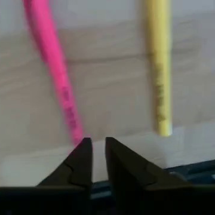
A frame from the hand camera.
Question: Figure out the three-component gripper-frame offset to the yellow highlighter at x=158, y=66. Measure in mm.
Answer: 49 millimeters right, then 37 millimeters up, then 50 millimeters forward

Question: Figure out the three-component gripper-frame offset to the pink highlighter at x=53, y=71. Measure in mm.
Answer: 28 millimeters left, then 33 millimeters up, then 44 millimeters forward

